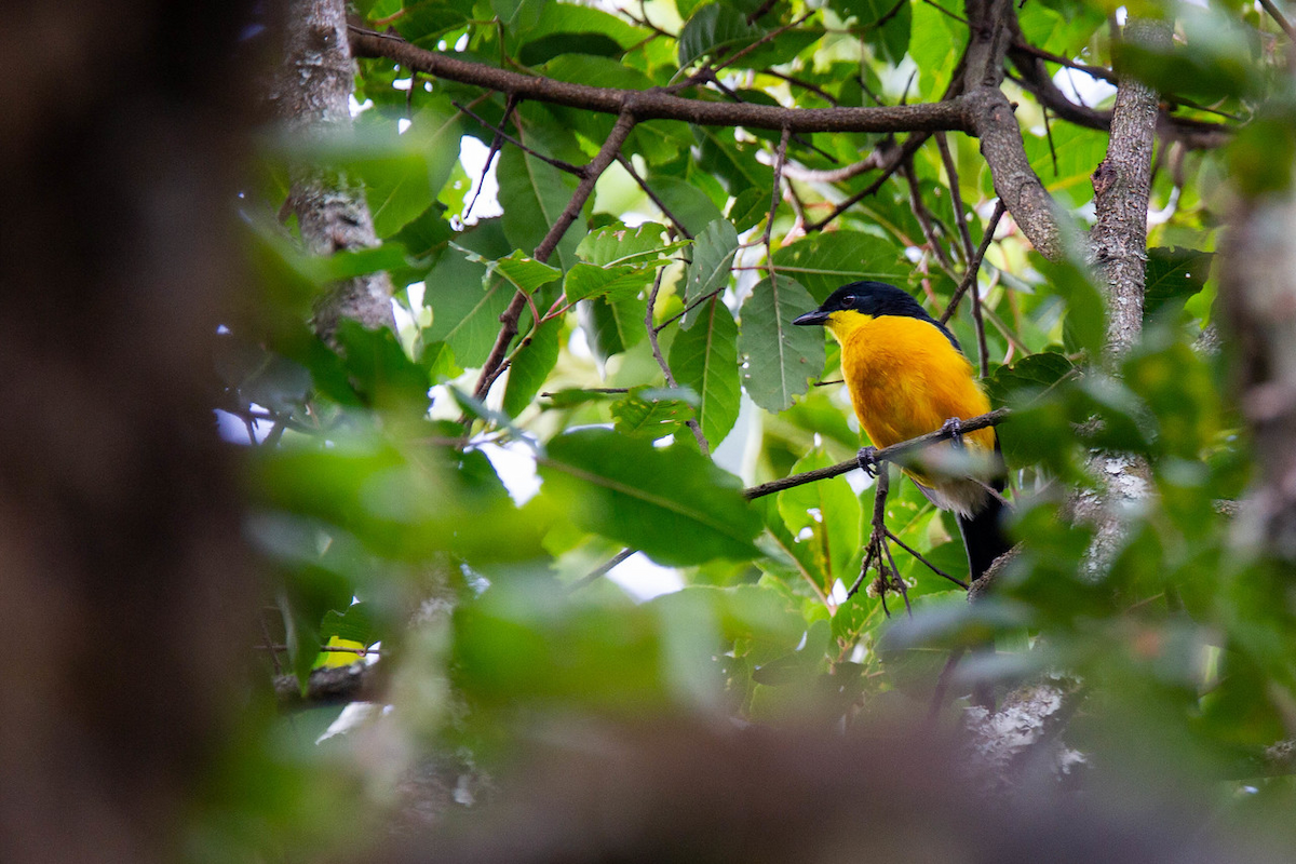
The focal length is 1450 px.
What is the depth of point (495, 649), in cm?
44.0
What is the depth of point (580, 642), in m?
0.438
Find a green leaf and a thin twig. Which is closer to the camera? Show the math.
Green leaf: at (649, 496), depth: about 48.7 cm
Thin twig: at (551, 246), depth: about 85.5 cm
Comparison: 48.7 < 85.5
Answer: green leaf
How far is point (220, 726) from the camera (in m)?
0.416
